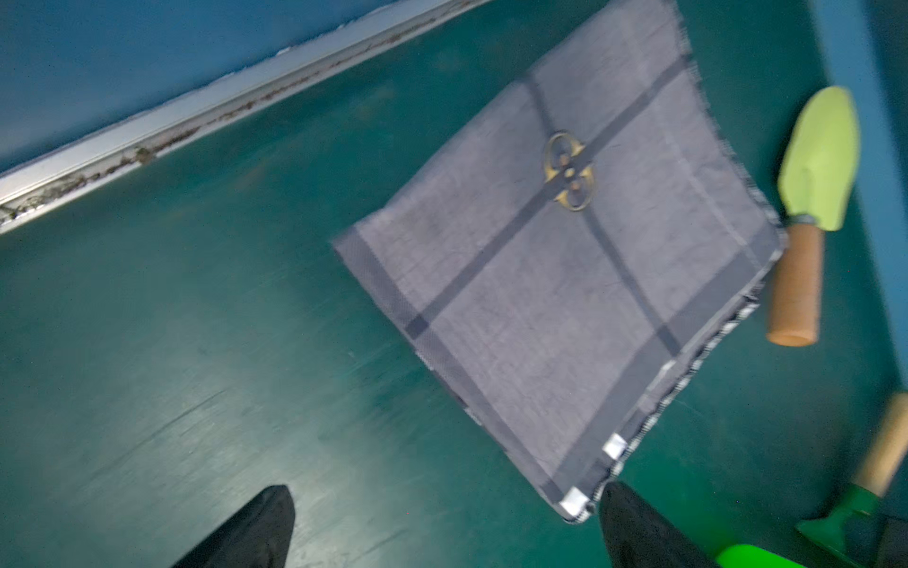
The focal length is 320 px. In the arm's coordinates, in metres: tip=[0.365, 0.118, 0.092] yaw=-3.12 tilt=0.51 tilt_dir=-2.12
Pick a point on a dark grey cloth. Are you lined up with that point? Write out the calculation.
Dark grey cloth: pixel (565, 314)
Where the gripper would land: (407, 383)
Error right in the picture ≈ 0.093 m
Error up in the picture ≈ 0.033 m
Picture right, in the arm's axes = (cos(yaw), sin(yaw)) = (cos(-3.12), sin(-3.12)) = (-1.000, -0.022)
Picture up, in the arm's axes = (-sin(yaw), cos(yaw)) = (0.022, -1.000)
Move = error right × picture right + error up × picture up = 0.093 × (-1.000, -0.022) + 0.033 × (0.022, -1.000) = (-0.092, -0.035) m
Goal = tip + move = (0.365, 0.118) + (-0.092, -0.035) = (0.273, 0.083) m
Distance to move = √((-0.092)² + (-0.035)²) = 0.098 m
Lined up (within 0.02 m)? 0.098 ≥ 0.02, so no
